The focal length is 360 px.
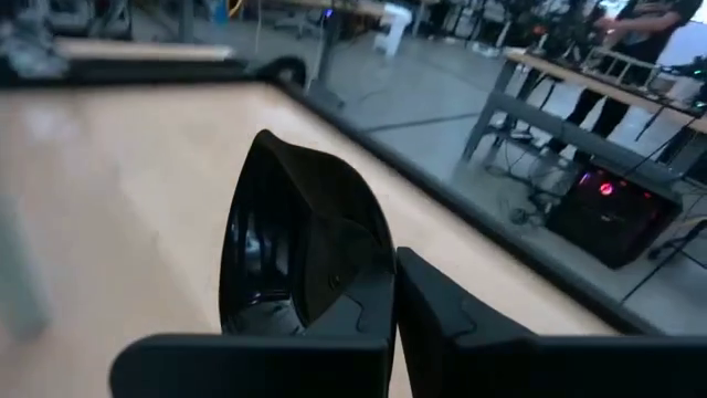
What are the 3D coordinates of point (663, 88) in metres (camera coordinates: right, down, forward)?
(1.932, -0.701, 2.202)

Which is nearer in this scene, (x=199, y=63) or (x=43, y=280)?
(x=43, y=280)

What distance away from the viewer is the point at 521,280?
1.206 ft

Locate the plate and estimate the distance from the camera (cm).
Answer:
(282,222), 13.5 cm

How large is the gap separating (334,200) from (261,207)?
3.7 cm

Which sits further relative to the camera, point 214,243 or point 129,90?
point 129,90

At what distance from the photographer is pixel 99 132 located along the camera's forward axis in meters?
0.39

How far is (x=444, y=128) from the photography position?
10.139 ft

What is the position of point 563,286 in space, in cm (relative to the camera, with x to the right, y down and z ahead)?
(21.8, 9.0, 36.8)

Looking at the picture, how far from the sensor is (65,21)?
1584 millimetres

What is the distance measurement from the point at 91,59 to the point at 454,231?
54.0 cm

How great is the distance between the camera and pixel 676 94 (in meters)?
2.16

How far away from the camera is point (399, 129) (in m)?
2.83

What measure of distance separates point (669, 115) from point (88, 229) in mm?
2527

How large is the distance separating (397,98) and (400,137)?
85.8 centimetres

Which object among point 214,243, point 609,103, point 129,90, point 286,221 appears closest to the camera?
point 286,221

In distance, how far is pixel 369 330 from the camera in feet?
0.19

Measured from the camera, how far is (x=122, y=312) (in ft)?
0.76
